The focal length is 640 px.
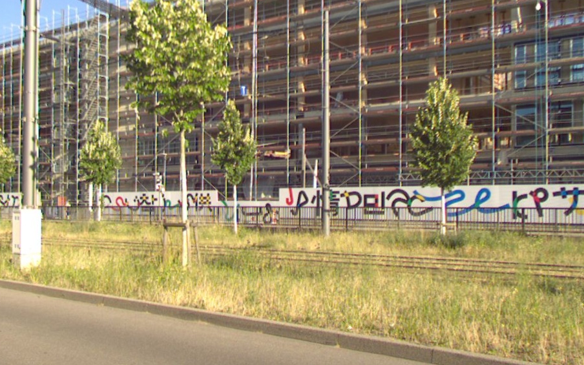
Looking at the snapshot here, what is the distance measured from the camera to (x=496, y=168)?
142ft

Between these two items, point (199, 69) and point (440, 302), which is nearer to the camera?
point (440, 302)

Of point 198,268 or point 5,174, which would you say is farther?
point 5,174

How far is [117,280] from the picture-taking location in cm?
1096

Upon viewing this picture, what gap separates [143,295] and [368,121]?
43.7m

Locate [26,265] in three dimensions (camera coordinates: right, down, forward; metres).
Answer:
(-5.25, 1.59, 12.13)

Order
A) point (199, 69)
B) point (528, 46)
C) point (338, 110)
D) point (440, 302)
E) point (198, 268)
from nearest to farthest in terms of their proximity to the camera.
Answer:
point (440, 302) → point (199, 69) → point (198, 268) → point (528, 46) → point (338, 110)

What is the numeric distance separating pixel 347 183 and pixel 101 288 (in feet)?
131

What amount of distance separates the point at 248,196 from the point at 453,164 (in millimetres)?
31149

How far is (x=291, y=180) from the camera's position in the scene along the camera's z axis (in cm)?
5267

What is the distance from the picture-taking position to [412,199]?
1584 inches

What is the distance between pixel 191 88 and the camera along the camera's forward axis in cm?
1191

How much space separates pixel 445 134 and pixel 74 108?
166ft

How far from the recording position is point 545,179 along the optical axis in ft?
141

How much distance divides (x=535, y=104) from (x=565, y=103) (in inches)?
67.8

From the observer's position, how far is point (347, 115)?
48.5m

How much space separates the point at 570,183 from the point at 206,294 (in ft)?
126

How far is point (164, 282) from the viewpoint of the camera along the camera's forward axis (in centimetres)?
1035

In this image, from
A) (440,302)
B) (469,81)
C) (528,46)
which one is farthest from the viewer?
(469,81)

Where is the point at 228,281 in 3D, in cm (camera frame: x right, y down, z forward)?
(-113, 169, 1117)

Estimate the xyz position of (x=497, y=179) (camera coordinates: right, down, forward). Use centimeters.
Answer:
(1323, -13, 4447)

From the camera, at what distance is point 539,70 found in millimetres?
41486

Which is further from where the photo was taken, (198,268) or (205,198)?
(205,198)
